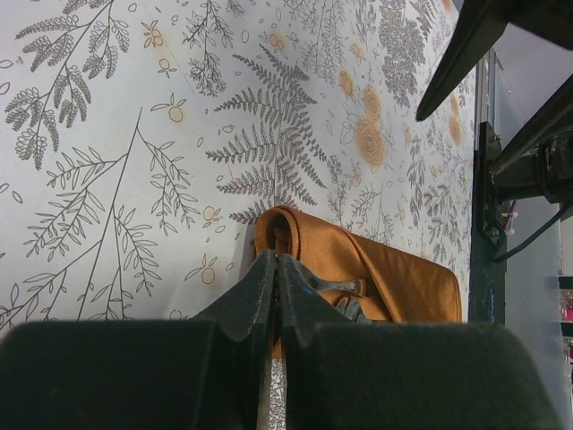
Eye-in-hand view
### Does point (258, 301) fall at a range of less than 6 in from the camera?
Yep

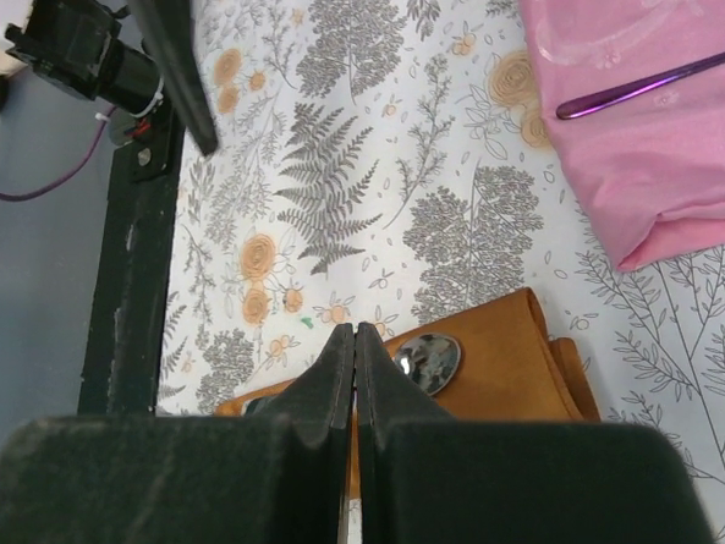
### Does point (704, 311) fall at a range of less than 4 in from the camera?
Nope

